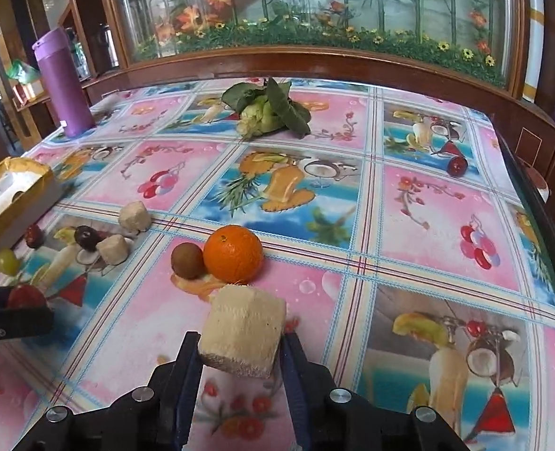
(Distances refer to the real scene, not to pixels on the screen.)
Question: Estimate the distance that separates the spot at pixel 232,169 and the spot at pixel 303,336.
Answer: Around 17.6 centimeters

Question: farther from camera: the spot at pixel 164,306 or the spot at pixel 121,69?
Answer: The spot at pixel 121,69

Question: Quick one: how much further out is the spot at pixel 422,293 than the spot at pixel 134,373?
Answer: Around 3.6 centimeters

Question: What's the distance from my viewpoint to the spot at pixel 303,336?
Answer: Around 14.7 centimeters

Question: What's the z-distance of the spot at pixel 12,108 from the camera?
Answer: Around 139.3 centimeters

Question: I'd like to know the distance between the spot at pixel 12,108 and the spot at pixel 134,373.
Answer: Around 251.1 centimeters

Question: the depth at the spot at pixel 232,169?
Answer: Around 27.1 centimeters

Question: how far the spot at pixel 422,293 from the spot at pixel 164,306
Answer: Around 16.1 centimeters

